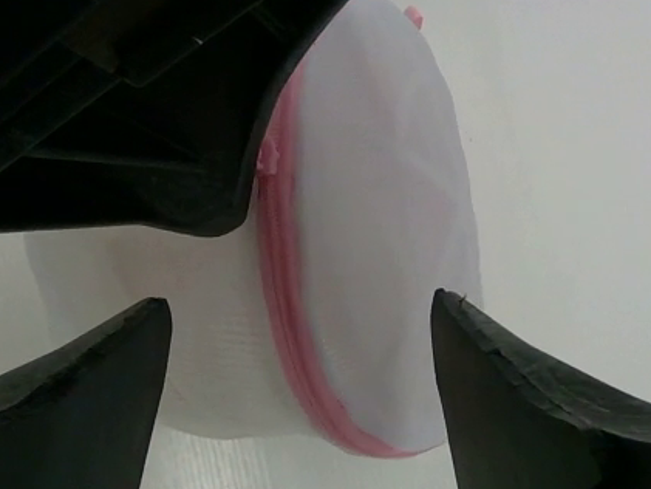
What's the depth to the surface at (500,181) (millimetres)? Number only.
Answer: 391
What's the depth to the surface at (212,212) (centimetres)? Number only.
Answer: 15
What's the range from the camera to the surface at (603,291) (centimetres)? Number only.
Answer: 40
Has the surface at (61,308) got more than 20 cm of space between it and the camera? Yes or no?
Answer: yes
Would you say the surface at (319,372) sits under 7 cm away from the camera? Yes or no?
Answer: no
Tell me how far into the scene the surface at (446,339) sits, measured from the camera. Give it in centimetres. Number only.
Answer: 13
